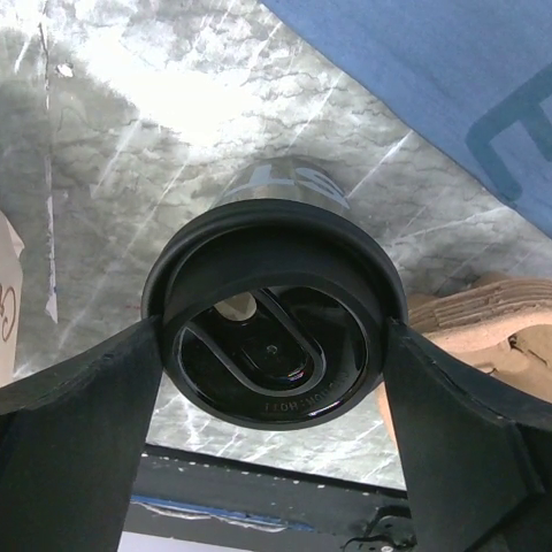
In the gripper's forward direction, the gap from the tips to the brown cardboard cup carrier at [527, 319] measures 0.9 inches.
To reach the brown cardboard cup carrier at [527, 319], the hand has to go right.
